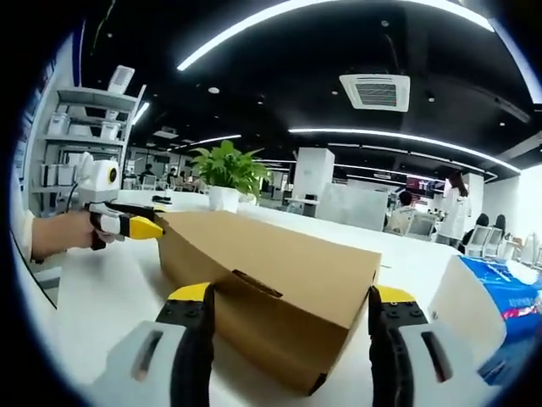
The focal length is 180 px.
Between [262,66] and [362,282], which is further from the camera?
[262,66]

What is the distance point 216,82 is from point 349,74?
2.282 meters

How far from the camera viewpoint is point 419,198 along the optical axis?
2715mm

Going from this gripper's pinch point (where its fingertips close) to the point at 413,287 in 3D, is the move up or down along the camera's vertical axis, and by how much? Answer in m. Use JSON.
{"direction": "down", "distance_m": 0.111}

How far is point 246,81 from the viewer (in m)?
2.484

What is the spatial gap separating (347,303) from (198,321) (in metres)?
0.078

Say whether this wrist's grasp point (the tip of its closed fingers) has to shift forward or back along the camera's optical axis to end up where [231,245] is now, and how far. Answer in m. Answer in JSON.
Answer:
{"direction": "forward", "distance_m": 0.027}

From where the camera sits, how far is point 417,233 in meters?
1.958

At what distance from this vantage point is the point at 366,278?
0.116m

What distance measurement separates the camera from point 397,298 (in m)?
0.077

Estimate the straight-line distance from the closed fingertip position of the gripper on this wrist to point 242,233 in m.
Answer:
0.091

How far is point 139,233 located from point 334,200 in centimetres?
113.0

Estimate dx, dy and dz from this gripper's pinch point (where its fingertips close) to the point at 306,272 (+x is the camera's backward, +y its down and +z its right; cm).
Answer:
(0.8, -0.9, 0.3)

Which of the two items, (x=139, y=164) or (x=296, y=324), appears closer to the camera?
(x=296, y=324)

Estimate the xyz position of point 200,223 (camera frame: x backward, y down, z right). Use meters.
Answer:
(-0.209, 0.021, -0.109)

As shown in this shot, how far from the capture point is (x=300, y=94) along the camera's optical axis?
2756 mm

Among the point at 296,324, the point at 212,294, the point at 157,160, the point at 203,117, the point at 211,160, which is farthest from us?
the point at 157,160

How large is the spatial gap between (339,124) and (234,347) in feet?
13.926

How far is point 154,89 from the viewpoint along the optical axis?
7.547ft

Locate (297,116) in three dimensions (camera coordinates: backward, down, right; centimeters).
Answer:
(-364.7, -202.8, 26.5)

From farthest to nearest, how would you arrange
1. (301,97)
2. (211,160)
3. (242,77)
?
(301,97) > (242,77) > (211,160)

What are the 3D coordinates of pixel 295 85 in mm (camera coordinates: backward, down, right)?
(-2486, -2038, 169)

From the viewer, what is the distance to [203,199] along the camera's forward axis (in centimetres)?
124.0

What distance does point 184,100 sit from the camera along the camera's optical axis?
298.4 cm

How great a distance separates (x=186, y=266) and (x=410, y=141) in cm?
488.8

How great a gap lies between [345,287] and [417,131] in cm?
418.5

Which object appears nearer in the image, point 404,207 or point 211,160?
point 211,160
